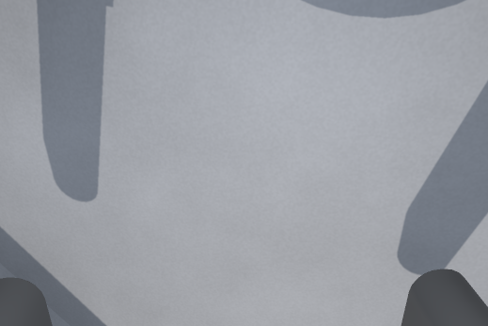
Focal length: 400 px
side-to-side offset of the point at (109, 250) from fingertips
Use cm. left: 3.3 cm
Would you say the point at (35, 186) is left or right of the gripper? left
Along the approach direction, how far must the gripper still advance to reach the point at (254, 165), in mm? 18 mm
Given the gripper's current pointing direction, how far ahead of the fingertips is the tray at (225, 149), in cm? 2.0 cm
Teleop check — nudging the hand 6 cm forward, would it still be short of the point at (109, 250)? no
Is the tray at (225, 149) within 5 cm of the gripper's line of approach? yes
